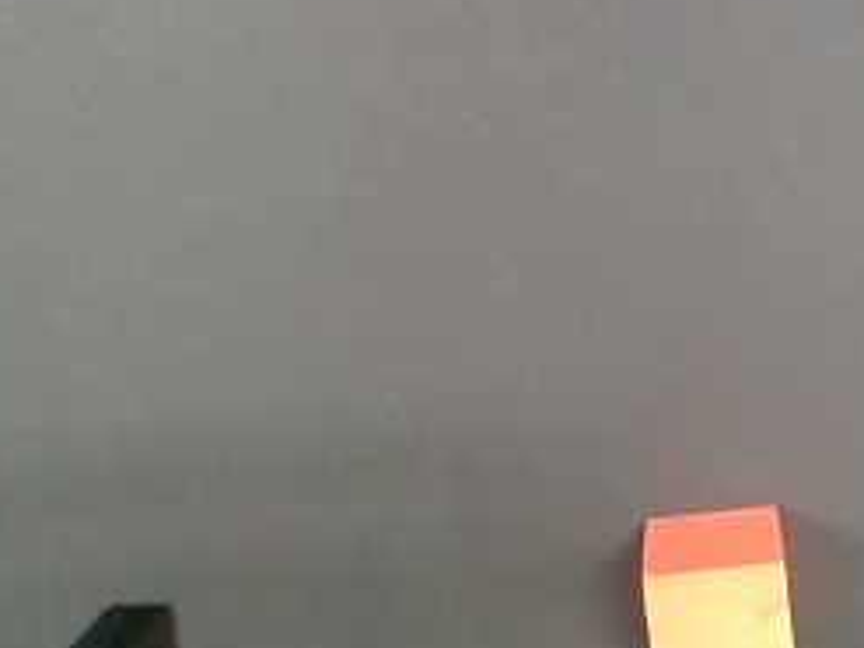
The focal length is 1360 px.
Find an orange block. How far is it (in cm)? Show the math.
Pixel: (718, 607)
Opposite edges: (649, 616), (788, 602)
Apparent size = sqrt((788 - 649)^2 + (616 - 602)^2) = 140 px
Actual size ≈ 5.9 cm
Depth = focal length * actual size / apparent size = 1360 * 5.9 / 140 = 57.3 cm
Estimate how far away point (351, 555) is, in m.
0.632
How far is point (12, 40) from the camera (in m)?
0.603
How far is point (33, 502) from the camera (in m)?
0.634
